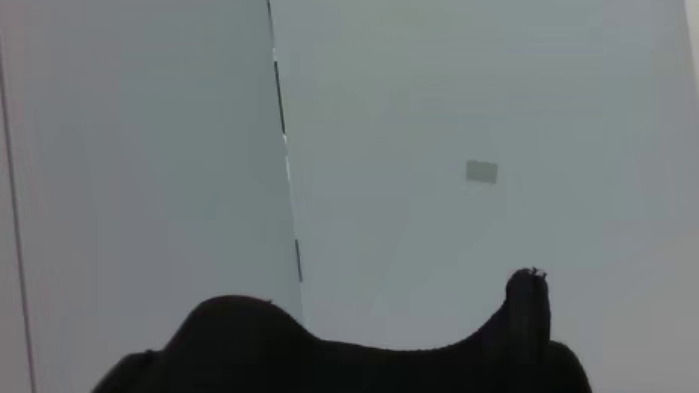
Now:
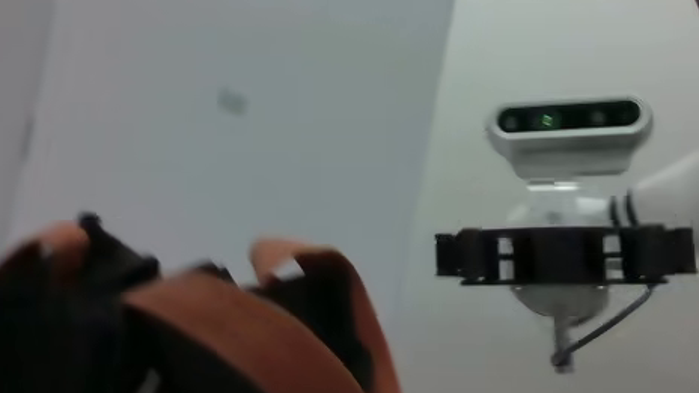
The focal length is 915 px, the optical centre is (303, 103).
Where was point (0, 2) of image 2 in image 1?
[168, 79]
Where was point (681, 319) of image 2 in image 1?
out of view
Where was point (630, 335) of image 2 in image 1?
out of view
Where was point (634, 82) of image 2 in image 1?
out of view
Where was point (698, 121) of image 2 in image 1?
out of view
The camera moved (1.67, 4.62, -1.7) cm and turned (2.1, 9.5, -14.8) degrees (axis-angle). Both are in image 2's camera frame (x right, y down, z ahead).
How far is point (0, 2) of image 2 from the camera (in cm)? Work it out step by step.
Same point in image 1: (168, 79)
Lens distortion: small
Without the rotation = (168, 79) rotated by (-2.1, -9.5, 14.8) degrees = (16, 57)
Shift in y = 57 - 2 = 55 px
Pixels from centre = 57 - 103 = -46 px
Depth = (focal length * move down - pixels from centre * move ahead) / shift = (915 * 4.62 - (-46) * (-1.7)) / 55 = (4227.3 - 78.2) / 55 = 4149.1 / 55 = 75.4 cm
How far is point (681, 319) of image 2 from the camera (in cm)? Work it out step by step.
Same point in image 1: out of view, so can't triangulate
Depth by eye: about 175.7 cm
